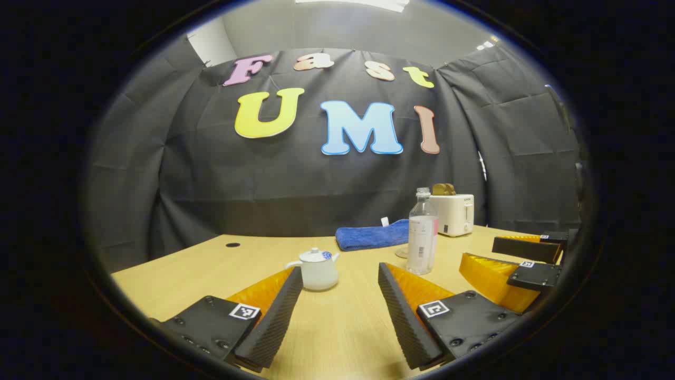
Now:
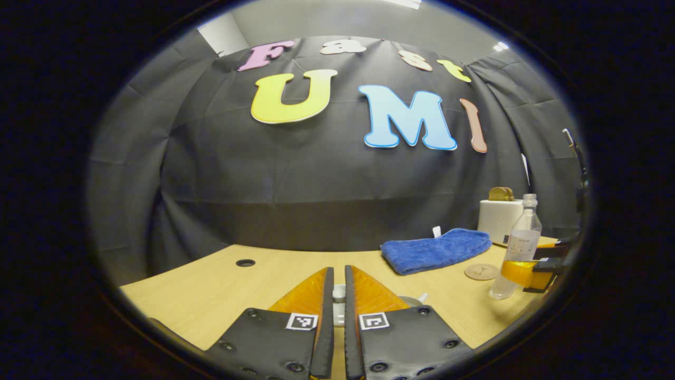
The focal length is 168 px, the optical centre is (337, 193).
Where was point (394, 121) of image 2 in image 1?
[347, 132]
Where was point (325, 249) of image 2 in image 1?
[293, 235]
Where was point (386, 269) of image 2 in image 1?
[335, 248]
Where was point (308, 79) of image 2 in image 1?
[280, 97]
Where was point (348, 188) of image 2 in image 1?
[309, 187]
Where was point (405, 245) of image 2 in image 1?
[353, 230]
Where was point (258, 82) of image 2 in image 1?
[240, 99]
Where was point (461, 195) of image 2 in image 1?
[408, 190]
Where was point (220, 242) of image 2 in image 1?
[212, 233]
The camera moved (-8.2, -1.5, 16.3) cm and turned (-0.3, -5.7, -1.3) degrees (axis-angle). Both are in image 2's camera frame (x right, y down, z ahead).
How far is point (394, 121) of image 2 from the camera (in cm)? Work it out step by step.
In image 1: (347, 132)
Lens distortion: too large to triangulate
Depth by eye ≈ 53.9 cm
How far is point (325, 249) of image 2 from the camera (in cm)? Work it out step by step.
In image 1: (293, 235)
Lens distortion: too large to triangulate
Depth by eye ≈ 53.4 cm
